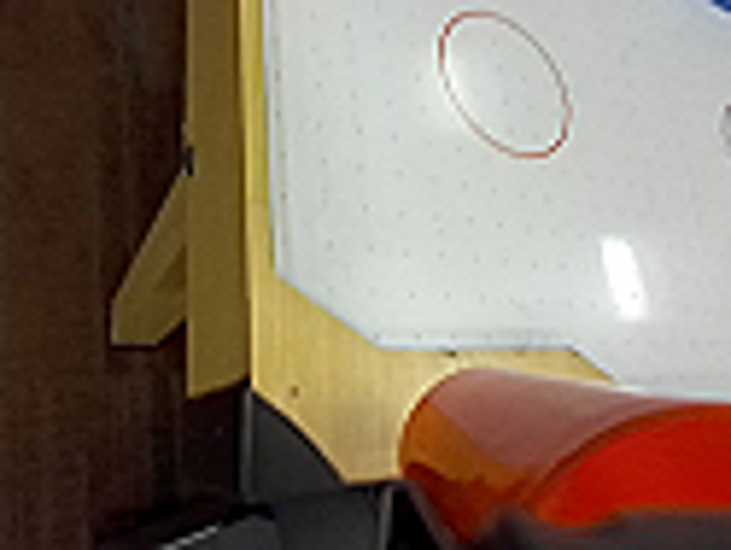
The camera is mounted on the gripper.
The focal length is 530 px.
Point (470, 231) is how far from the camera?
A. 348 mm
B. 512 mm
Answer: A.
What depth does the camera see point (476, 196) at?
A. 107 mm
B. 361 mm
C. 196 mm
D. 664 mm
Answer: B.
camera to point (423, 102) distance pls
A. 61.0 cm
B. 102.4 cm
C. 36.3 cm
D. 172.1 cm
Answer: C.
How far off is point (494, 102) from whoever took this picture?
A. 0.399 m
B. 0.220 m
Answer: A.
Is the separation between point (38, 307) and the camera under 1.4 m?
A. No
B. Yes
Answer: B.
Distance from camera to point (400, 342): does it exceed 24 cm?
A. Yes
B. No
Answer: A.
